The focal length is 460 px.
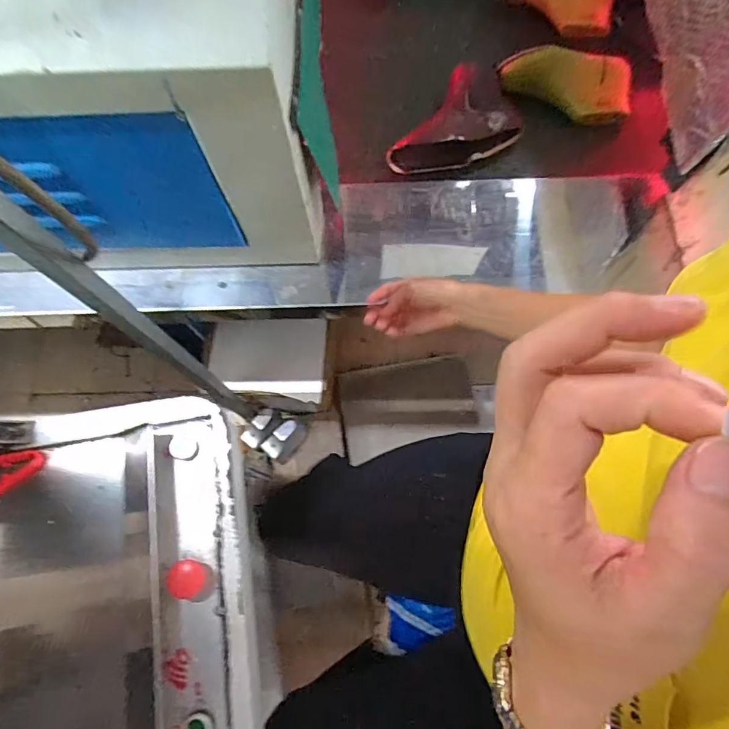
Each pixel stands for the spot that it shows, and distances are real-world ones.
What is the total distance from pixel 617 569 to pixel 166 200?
0.657 m

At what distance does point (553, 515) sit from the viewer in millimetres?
127

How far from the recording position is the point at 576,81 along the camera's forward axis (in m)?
0.853

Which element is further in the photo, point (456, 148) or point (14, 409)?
point (14, 409)

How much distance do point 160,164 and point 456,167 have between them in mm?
518

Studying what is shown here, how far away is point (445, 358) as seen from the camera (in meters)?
1.460

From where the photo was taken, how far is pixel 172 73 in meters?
0.442

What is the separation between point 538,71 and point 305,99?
45.1 centimetres

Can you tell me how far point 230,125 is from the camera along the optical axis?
19.88 inches

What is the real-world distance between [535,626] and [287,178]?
0.562 m

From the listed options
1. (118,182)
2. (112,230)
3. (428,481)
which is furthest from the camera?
(428,481)

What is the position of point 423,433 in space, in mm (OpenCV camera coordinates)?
(180, 211, 1407)

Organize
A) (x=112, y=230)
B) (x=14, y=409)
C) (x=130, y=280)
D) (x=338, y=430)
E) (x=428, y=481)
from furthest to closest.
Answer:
(x=14, y=409) → (x=338, y=430) → (x=428, y=481) → (x=130, y=280) → (x=112, y=230)

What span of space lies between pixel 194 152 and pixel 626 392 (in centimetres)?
56.2

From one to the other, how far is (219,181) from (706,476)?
0.609 m

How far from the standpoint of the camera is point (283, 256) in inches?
29.70

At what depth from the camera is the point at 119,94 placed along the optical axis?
1.538ft

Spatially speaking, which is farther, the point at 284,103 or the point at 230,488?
the point at 230,488

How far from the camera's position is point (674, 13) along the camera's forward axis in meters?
0.729

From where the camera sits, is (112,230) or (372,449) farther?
(372,449)

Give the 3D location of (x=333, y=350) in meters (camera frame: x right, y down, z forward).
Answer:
(-0.098, -0.042, 1.464)

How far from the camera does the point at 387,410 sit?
1.420 metres

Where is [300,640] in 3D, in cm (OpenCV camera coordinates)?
(-16.6, 72.1, 118.9)
